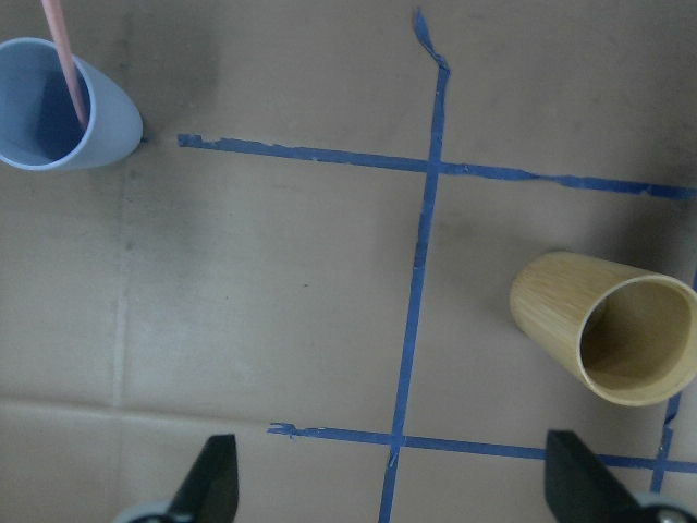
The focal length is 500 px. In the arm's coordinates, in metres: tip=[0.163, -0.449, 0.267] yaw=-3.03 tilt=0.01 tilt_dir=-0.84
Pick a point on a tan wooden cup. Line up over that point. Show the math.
Tan wooden cup: pixel (604, 327)
Spot straight below the gripper: (368, 304)
Offset right in the picture ≈ 0.189 m
Offset up in the picture ≈ -0.018 m
Picture right, in the arm's axes = (cos(yaw), sin(yaw)) = (cos(-3.03), sin(-3.03)) = (-0.994, -0.111)
Picture up, in the arm's axes = (-sin(yaw), cos(yaw)) = (0.111, -0.994)
Move = offset right × picture right + offset up × picture up = 0.189 × (-0.994, -0.111) + (-0.018) × (0.111, -0.994) = (-0.190, -0.003) m
New position = tip + move = (0.163, -0.449) + (-0.190, -0.003) = (-0.027, -0.452) m
Distance to move = √((-0.190)² + (-0.003)²) = 0.190 m
Lined up to begin with (within 0.02 m)? 0.190 ≥ 0.02, so no
